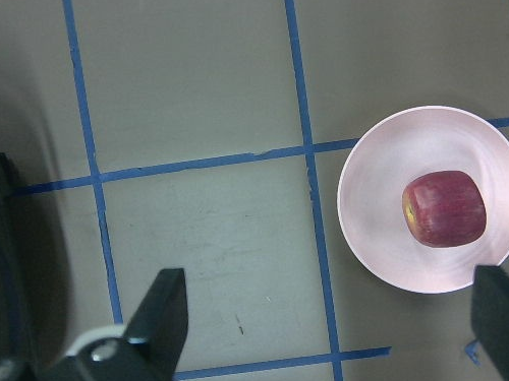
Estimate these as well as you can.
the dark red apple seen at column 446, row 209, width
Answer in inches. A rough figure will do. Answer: Something like 3in.
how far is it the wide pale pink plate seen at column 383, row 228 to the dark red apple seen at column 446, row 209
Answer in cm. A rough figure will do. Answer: Roughly 9cm.
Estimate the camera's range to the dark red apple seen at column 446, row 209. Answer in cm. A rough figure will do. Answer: 44cm.
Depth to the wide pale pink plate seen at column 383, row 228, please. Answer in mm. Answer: 518mm from the camera.
